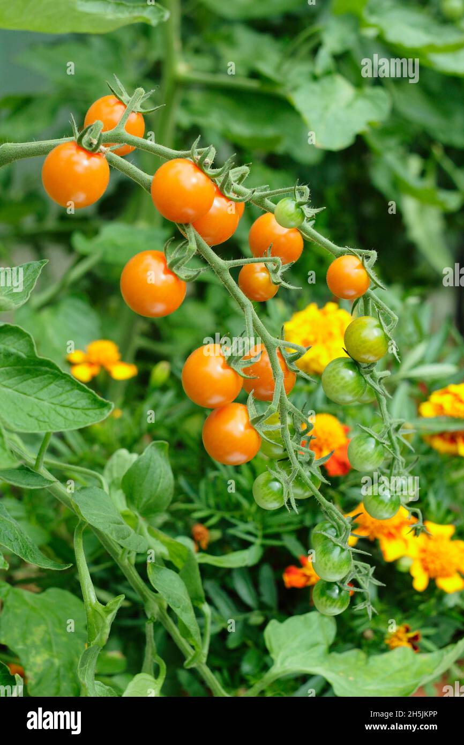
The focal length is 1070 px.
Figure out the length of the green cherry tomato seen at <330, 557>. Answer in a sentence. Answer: Physically, the green cherry tomato seen at <330, 557> is about 2.3 cm in length.
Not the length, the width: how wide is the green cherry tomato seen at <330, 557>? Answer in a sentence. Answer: For the green cherry tomato seen at <330, 557>, the width is 1.5 cm.
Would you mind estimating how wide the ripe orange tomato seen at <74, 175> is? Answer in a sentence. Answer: To grasp the ripe orange tomato seen at <74, 175>, the gripper must open about 2.6 cm.
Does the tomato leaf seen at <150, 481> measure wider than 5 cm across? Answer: No.
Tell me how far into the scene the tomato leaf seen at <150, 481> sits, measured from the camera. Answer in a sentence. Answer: From the lens, the tomato leaf seen at <150, 481> is about 50.4 cm away.
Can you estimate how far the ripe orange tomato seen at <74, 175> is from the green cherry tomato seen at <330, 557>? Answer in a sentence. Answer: The real-world distance between the green cherry tomato seen at <330, 557> and the ripe orange tomato seen at <74, 175> is approximately 18.1 cm.
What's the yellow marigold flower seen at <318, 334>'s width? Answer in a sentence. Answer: To grasp the yellow marigold flower seen at <318, 334>, the gripper must open about 4.3 cm.
